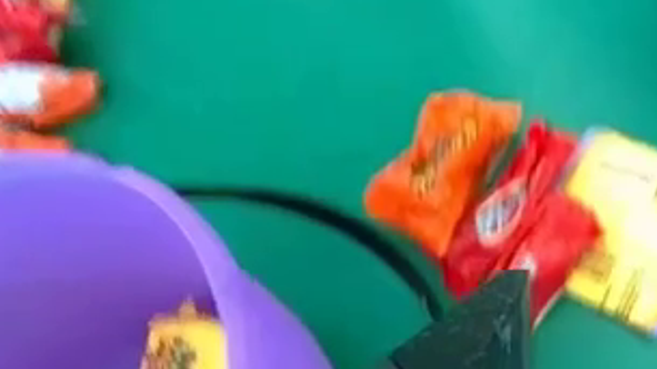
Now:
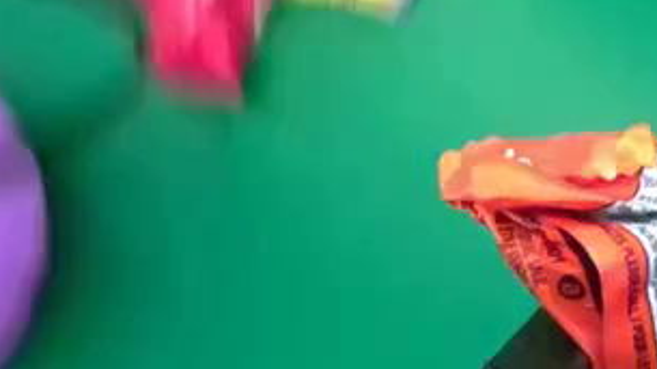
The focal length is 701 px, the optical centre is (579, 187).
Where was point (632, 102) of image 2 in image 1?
out of view
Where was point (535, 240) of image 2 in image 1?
moved
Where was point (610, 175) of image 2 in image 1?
moved
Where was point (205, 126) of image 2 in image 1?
out of view
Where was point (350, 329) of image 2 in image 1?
out of view
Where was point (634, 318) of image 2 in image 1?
moved
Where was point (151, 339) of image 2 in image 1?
out of view
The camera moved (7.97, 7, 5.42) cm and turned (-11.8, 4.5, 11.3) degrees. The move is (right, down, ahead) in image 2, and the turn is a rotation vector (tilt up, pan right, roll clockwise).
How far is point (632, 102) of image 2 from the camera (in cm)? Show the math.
In image 1: out of view, so can't triangulate
Depth by eye ≈ 24.8 cm
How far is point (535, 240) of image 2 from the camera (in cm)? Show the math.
In image 1: it moved, so can't triangulate
Depth by eye ≈ 8.9 cm
